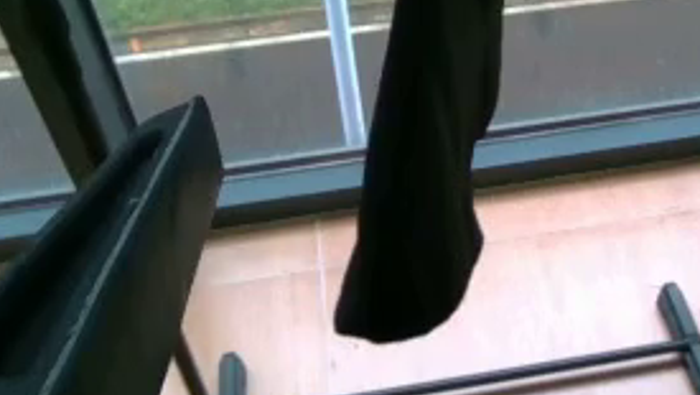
Please estimate how far the surface at (294, 233) lies from the surface at (540, 70). I need it in meters.
0.60 m
The surface at (688, 271) is less than 3 m from camera, true? Return a boolean.
true
From the camera, how far is the surface at (540, 70)? I need it in meters.
1.69 m
Give me the range from the camera to the surface at (204, 59). I need it in meters.
1.66 m
How far off is the surface at (268, 93) from whoever took this picture? I need it in meters.
1.72 m
